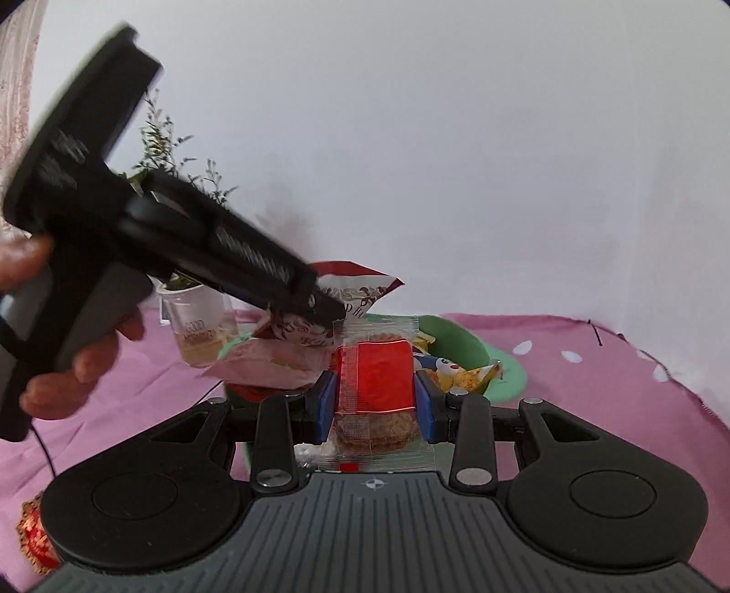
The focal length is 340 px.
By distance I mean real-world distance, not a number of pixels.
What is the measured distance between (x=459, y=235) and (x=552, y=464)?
41.9 cm

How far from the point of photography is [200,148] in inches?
18.39

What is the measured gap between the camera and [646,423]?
23.6 centimetres

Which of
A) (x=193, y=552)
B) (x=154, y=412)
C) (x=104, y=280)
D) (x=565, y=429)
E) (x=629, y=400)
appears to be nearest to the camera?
(x=193, y=552)

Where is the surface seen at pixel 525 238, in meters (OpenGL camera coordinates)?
(0.206, 0.080, -0.431)

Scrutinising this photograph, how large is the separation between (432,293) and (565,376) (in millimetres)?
222

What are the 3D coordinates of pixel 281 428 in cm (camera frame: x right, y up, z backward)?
(-2.2, -3.1, -7.3)

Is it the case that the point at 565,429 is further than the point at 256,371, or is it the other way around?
the point at 256,371

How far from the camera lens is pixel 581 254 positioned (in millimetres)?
419

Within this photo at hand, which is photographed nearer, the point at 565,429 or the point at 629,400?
the point at 565,429

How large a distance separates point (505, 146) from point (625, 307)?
0.998 feet

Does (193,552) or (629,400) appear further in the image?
(629,400)

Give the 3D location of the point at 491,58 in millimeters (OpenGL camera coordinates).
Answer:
(152, 311, -348)

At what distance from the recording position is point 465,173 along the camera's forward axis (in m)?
0.418

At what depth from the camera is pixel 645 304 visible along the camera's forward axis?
0.370m

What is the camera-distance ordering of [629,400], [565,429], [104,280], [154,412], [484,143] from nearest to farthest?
[565,429], [104,280], [629,400], [154,412], [484,143]

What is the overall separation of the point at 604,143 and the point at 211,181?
1.769 ft

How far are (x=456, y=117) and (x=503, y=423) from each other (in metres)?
0.412

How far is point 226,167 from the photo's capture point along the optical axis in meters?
0.473

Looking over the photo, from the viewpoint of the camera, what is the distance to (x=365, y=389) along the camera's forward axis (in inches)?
5.14

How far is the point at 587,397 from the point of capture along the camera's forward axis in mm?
293

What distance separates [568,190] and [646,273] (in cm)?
16.6

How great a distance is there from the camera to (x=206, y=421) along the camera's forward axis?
7.2 cm
